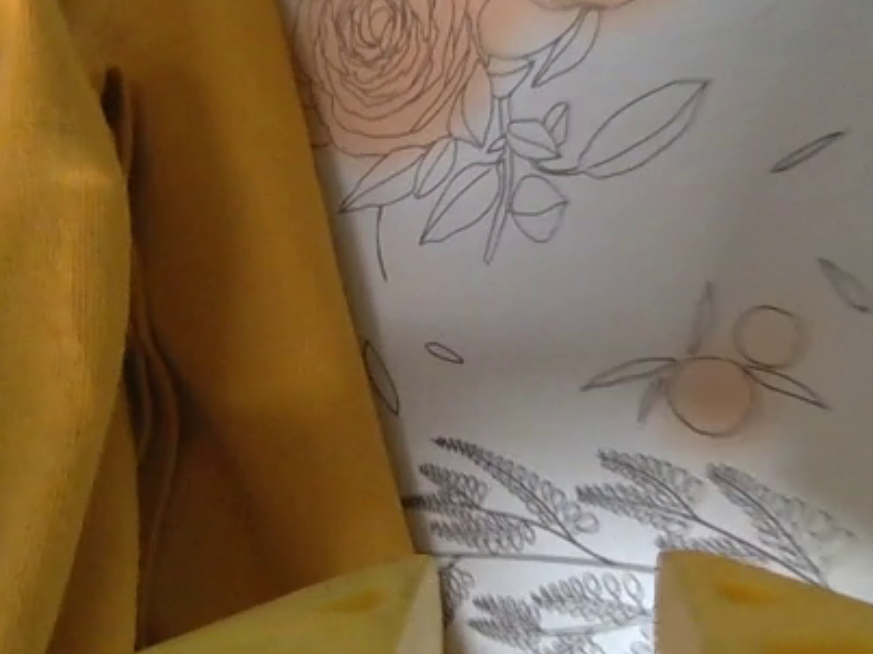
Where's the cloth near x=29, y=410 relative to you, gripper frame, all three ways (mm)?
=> left: 73 millimeters, then up: 3 millimeters, then forward: 30 millimeters
